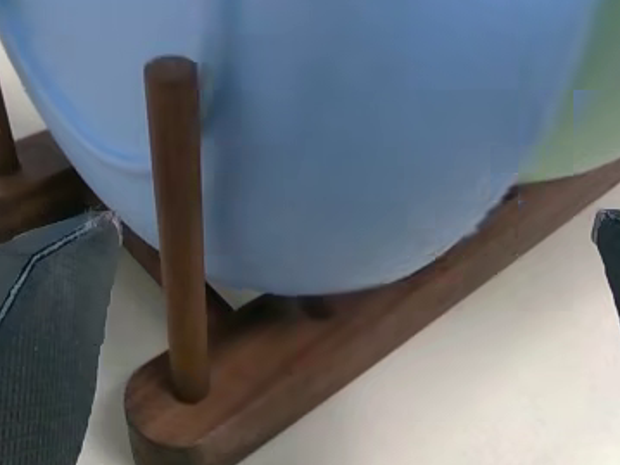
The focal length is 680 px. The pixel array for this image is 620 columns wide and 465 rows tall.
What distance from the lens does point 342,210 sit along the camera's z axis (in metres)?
0.108

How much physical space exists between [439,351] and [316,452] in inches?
1.79

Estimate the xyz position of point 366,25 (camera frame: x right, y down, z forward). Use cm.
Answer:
(0.7, -2.6, 8.4)

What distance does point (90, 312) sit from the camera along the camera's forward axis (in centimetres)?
9.3

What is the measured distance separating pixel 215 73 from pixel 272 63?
1.1cm

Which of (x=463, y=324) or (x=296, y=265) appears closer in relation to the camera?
(x=296, y=265)

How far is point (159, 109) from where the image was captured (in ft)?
0.325

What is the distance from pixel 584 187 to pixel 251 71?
160mm

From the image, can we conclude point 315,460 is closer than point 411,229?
No

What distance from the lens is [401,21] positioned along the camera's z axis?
0.083 m

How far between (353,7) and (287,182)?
3.2 cm

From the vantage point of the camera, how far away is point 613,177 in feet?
0.782

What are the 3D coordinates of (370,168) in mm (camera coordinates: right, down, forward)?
(9, -9, 99)

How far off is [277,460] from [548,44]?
11.2cm

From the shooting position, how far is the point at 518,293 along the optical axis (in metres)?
0.206

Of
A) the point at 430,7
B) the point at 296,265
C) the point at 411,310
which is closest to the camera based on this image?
the point at 430,7

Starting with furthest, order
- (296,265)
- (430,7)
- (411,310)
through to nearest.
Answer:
(411,310) > (296,265) > (430,7)

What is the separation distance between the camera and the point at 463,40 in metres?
0.085

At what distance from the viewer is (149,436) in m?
0.138

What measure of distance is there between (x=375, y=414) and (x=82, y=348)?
0.098m

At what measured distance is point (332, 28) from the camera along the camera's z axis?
8.6 cm

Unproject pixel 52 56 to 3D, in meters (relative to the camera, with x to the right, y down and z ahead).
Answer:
(-0.061, -0.042, 0.157)

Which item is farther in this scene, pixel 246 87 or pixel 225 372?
pixel 225 372
